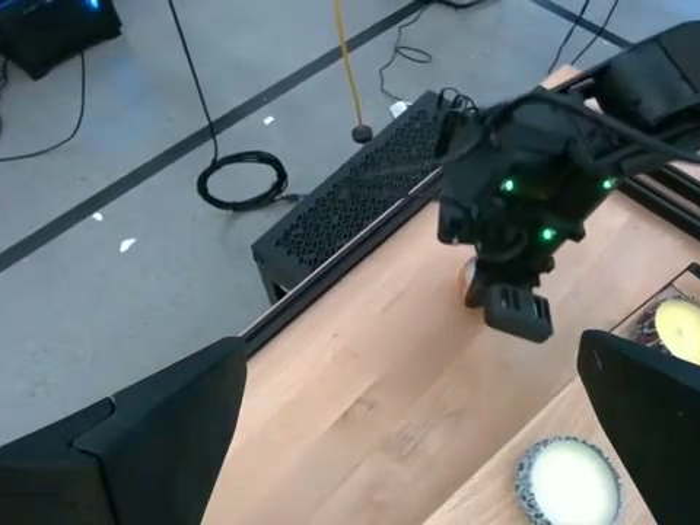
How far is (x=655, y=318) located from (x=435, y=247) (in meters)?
0.281

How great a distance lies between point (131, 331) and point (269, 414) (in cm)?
112.8

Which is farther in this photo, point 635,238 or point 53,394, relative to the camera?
point 53,394

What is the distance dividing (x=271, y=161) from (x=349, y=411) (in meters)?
1.195

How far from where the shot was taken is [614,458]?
12.63 inches

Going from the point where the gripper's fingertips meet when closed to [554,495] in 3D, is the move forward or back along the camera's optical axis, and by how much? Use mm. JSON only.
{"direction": "forward", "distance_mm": 174}

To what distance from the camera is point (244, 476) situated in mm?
454

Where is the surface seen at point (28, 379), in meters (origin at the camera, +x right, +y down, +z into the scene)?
(-0.926, 0.339, 1.374)

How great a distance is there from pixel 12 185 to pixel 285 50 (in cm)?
124.5

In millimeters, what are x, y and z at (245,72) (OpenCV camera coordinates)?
(-457, -837, 2095)

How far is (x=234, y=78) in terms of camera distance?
207.5cm

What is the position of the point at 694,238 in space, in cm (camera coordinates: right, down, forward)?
(45.1, -3.1, 59.7)

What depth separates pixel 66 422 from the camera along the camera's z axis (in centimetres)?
6.8

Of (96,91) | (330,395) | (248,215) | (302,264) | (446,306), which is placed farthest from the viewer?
(96,91)

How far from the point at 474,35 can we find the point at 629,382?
2.514 m

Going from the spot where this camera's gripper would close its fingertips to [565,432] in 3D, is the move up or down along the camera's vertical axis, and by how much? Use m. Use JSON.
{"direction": "down", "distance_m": 0.103}

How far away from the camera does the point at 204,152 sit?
6.028 ft

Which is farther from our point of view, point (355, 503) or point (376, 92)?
point (376, 92)

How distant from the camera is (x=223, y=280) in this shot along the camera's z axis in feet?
5.060

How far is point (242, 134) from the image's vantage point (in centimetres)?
189.5

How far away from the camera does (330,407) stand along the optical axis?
48.8 cm

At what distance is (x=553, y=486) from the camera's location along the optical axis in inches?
11.26

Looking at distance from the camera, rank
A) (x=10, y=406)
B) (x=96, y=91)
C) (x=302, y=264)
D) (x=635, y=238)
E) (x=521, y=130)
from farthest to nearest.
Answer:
1. (x=96, y=91)
2. (x=10, y=406)
3. (x=302, y=264)
4. (x=635, y=238)
5. (x=521, y=130)

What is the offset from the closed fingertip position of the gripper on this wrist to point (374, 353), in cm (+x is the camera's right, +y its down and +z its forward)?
(1.3, 8.0, 40.9)

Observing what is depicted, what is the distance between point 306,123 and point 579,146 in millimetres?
1727

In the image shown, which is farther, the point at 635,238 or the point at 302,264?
the point at 302,264

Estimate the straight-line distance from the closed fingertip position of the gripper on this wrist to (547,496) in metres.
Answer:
0.239
